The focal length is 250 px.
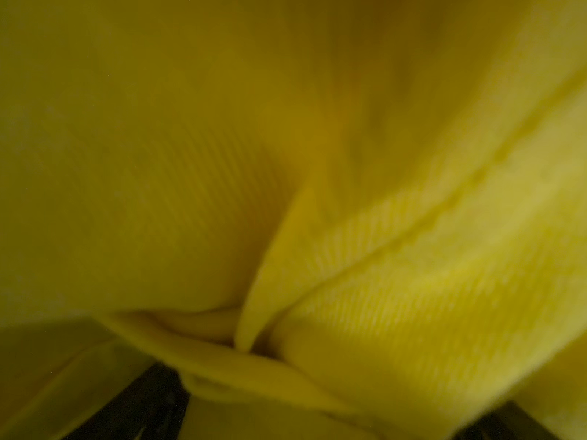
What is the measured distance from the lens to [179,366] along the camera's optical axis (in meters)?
0.080

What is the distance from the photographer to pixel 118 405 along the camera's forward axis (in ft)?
0.224

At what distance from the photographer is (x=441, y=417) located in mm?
61

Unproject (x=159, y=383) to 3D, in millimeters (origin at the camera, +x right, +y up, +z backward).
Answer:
(-41, -47, -79)

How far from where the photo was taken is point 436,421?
2.44 inches

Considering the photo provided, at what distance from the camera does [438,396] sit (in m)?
0.060

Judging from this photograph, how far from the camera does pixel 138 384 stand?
0.244 ft

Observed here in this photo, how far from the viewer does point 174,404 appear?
8.7cm

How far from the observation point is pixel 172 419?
8.5cm

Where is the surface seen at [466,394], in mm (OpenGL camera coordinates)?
(43, -40, -58)

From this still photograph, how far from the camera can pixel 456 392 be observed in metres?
0.058
